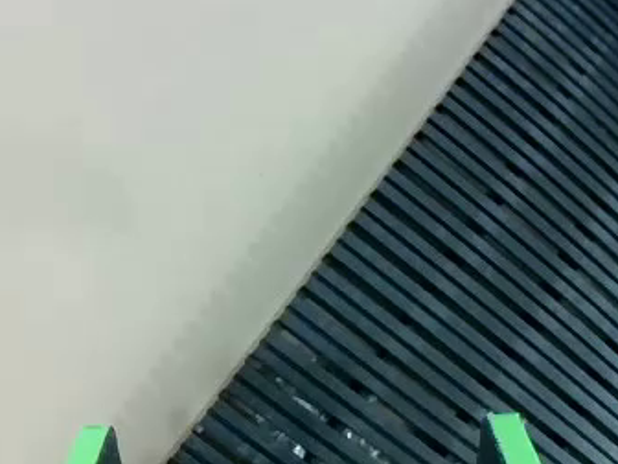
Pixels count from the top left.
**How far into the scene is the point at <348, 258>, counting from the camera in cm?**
About 25 cm.

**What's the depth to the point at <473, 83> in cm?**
I'd estimate 27 cm.

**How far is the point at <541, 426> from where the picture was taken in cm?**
Roughly 24 cm.

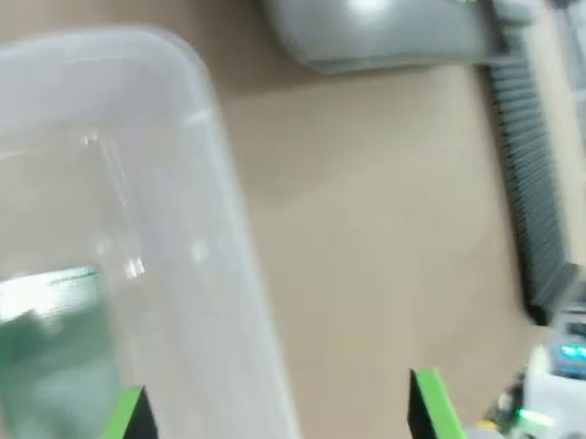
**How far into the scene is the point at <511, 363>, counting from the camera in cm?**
About 62 cm.

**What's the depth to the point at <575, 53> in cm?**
I'd estimate 299 cm.

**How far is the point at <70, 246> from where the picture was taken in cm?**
Roughly 28 cm.

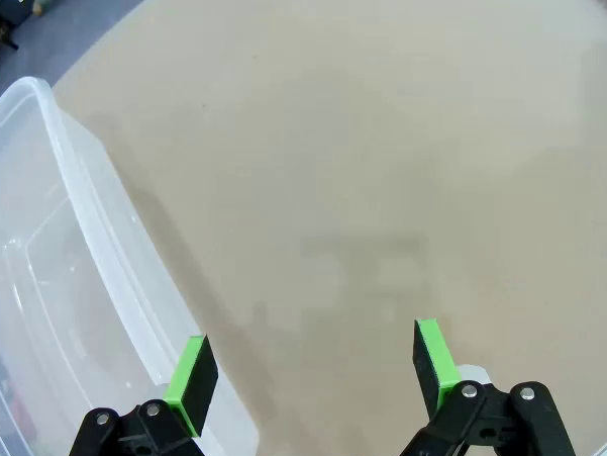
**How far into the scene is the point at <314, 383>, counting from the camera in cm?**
About 24 cm.

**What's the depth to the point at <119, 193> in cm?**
I'd estimate 26 cm.

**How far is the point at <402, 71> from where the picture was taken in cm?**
Roughly 26 cm.

